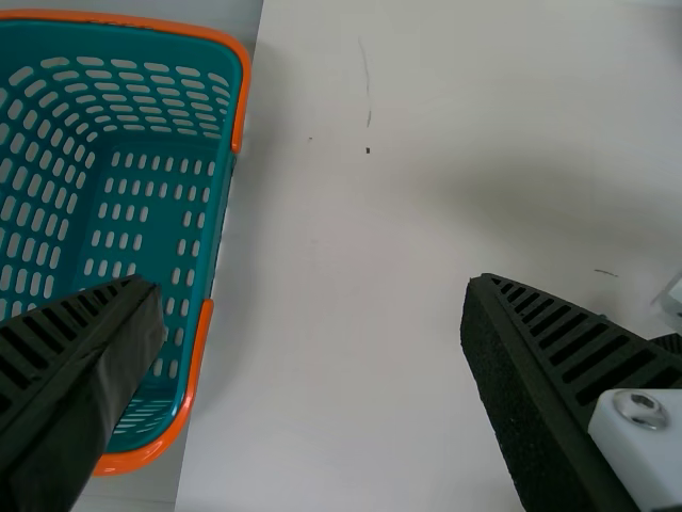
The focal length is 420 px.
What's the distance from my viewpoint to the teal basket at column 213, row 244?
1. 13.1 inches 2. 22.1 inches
1. 13.1 inches
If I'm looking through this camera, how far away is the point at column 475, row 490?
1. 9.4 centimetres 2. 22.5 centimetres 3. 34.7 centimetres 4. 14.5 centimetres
3. 34.7 centimetres
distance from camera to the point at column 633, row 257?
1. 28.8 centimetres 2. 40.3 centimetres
2. 40.3 centimetres
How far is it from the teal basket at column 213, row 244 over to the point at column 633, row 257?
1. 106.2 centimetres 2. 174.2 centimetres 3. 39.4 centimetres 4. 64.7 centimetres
3. 39.4 centimetres
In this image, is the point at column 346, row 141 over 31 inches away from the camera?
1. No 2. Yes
1. No
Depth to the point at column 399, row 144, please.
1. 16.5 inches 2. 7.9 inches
1. 16.5 inches
